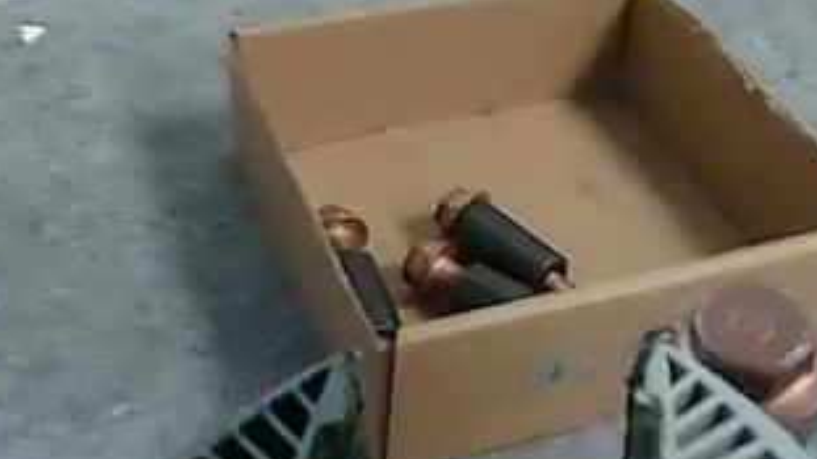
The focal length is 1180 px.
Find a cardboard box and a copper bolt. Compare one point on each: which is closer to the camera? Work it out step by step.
Cardboard box: pixel (581, 100), depth ≈ 45.4 cm
Copper bolt: pixel (350, 219), depth ≈ 36.4 cm
Comparison: 36.4 < 45.4
Closer to the camera: copper bolt
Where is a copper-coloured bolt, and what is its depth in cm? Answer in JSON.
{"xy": [752, 334], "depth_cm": 14.7}
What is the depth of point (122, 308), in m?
0.354
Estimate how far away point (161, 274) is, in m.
0.368
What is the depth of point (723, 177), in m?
0.403
